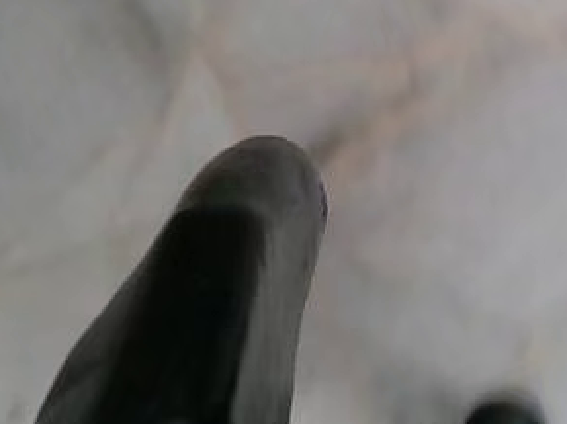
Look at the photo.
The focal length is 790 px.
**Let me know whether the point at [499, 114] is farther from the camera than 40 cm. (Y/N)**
Y.

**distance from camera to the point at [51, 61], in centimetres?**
82.3 cm.

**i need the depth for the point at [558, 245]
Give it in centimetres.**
62.5 cm.

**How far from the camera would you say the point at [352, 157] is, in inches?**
26.6 in.

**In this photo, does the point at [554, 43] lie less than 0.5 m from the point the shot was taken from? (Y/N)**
N.

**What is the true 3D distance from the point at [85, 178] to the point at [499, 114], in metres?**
0.411 m.

